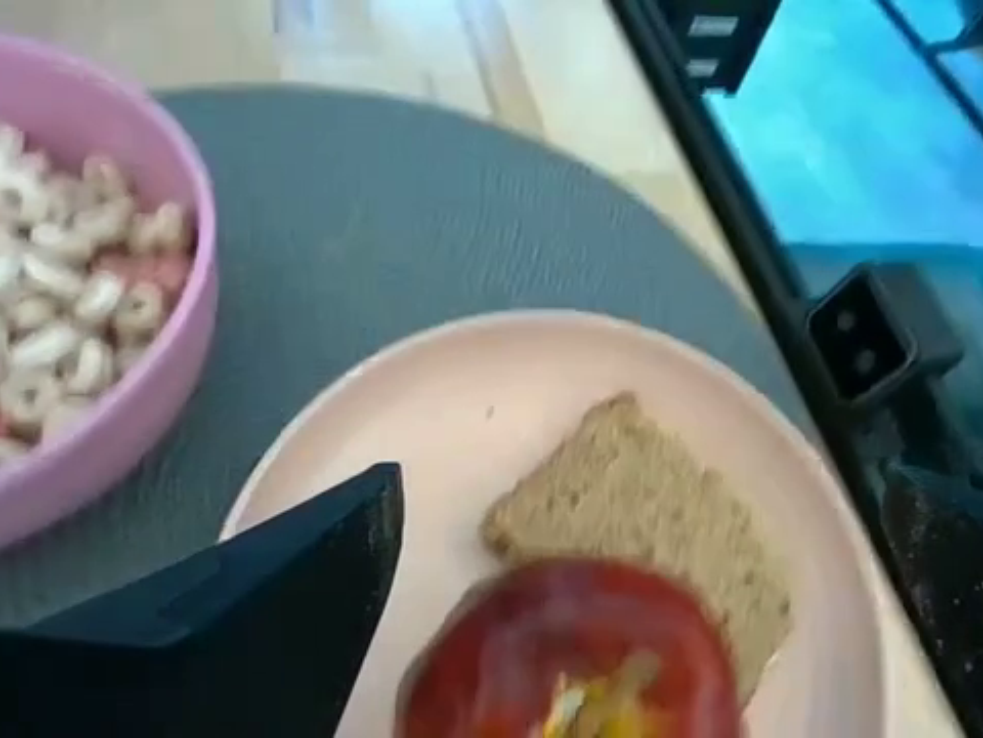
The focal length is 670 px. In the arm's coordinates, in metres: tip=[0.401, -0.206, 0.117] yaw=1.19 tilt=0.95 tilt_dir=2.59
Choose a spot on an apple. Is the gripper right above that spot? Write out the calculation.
Apple: at (572, 657)
Spot straight below the gripper: (592, 557)
Error right in the picture ≈ -0.005 m
Error up in the picture ≈ -0.020 m
Picture right, in the arm's axes = (cos(yaw), sin(yaw)) = (cos(1.19), sin(1.19)) = (0.372, 0.928)
Picture up, in the arm's axes = (-sin(yaw), cos(yaw)) = (-0.928, 0.372)
Move = error right · picture right + error up · picture up = -0.005 · (0.372, 0.928) + (-0.020) · (-0.928, 0.372) = (0.017, -0.012) m
New position = tip + move = (0.401, -0.206) + (0.017, -0.012) = (0.418, -0.218) m
Distance to move = √(0.017² + (-0.012)²) = 0.021 m
Lined up (within 0.02 m)? 0.021 ≥ 0.02, so no
